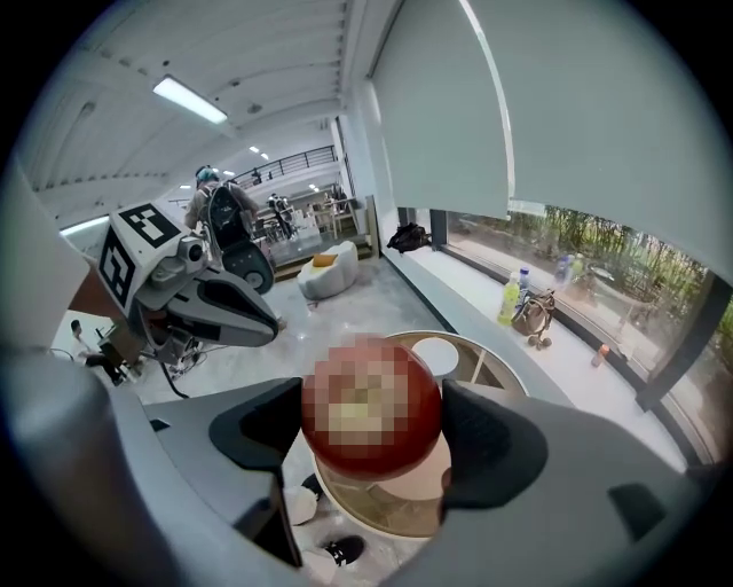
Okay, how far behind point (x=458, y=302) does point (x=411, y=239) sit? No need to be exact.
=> 715 mm
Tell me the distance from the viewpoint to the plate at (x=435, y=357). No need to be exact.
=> 530 mm
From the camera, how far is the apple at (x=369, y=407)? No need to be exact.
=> 62 mm
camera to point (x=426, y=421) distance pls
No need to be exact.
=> 63 mm
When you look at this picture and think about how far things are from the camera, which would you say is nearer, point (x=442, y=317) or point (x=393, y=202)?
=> point (x=442, y=317)
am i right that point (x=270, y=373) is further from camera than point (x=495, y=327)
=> yes
